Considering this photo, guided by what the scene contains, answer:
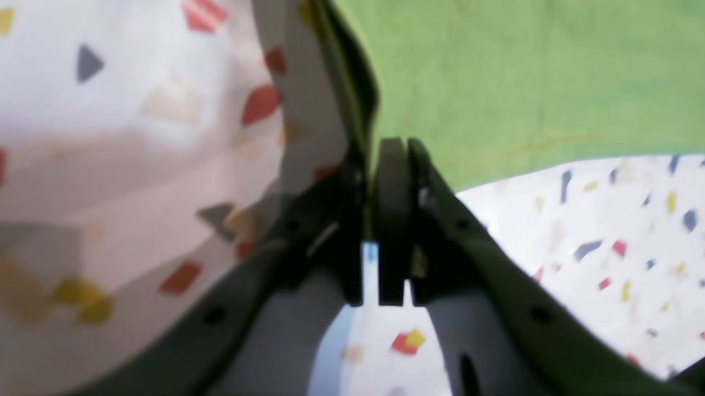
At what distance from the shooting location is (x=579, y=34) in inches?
5.82

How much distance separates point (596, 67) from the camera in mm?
156

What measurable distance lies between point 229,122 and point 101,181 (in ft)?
0.112

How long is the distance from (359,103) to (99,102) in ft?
0.220

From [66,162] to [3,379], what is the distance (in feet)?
0.186

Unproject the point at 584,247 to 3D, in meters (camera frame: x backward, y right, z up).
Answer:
(-0.187, 0.116, -0.025)

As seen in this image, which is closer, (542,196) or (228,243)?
(228,243)

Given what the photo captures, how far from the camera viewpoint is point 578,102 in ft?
0.515

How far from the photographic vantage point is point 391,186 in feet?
0.327

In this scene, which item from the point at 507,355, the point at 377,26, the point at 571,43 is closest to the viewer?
the point at 507,355

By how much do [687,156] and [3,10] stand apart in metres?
0.276

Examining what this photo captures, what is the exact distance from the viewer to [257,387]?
0.068 meters

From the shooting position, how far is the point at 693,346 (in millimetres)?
236

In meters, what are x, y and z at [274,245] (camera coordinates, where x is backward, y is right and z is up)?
(-0.083, -0.016, -0.010)

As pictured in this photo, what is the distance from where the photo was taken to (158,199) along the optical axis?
10.8 cm

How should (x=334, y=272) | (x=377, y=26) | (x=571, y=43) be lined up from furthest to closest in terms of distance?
1. (x=571, y=43)
2. (x=377, y=26)
3. (x=334, y=272)

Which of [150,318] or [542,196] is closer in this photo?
[150,318]

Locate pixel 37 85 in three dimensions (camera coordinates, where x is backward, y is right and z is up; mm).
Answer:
(-94, -72, 26)

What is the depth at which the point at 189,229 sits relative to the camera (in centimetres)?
11.2

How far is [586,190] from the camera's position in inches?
6.89

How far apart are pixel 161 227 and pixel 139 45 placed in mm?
47

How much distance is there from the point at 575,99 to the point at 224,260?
0.148 meters

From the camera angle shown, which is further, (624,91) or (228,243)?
(624,91)
